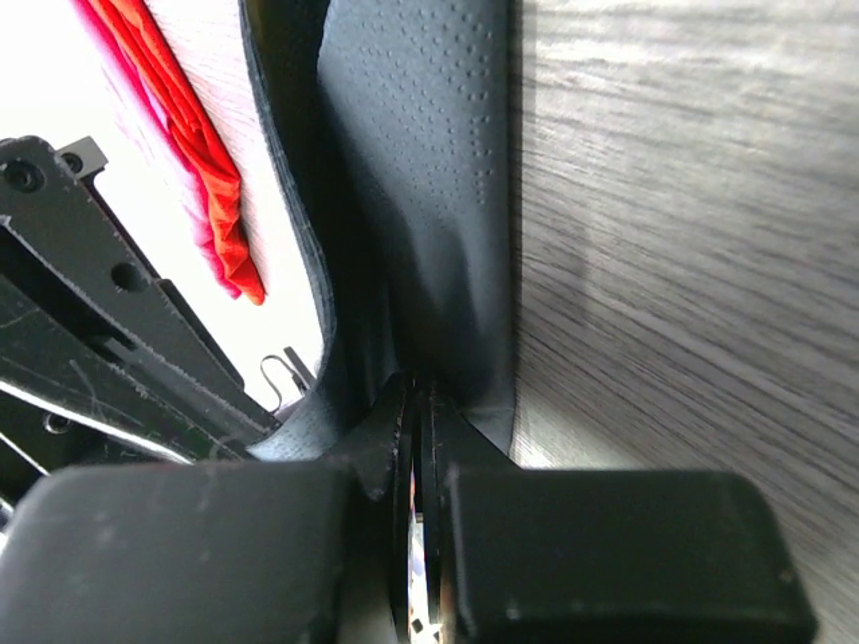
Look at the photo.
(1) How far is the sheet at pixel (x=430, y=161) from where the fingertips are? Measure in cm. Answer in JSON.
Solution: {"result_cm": 7.5}
